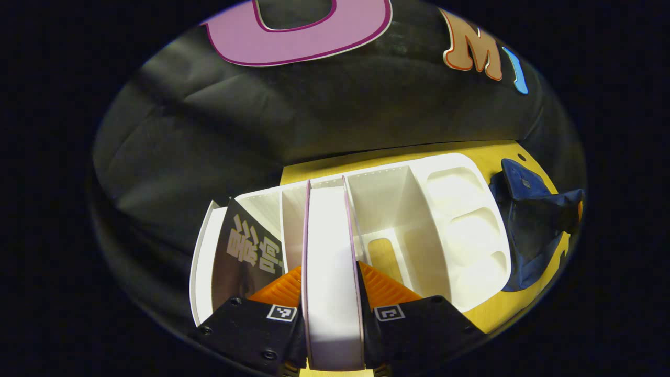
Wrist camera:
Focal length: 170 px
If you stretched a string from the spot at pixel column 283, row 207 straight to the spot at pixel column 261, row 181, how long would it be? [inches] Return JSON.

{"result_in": 12.4}

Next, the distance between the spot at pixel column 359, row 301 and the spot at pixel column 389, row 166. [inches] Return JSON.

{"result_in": 6.5}

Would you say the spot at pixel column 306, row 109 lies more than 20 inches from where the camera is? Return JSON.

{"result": false}

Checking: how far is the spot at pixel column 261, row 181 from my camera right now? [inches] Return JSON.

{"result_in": 18.0}

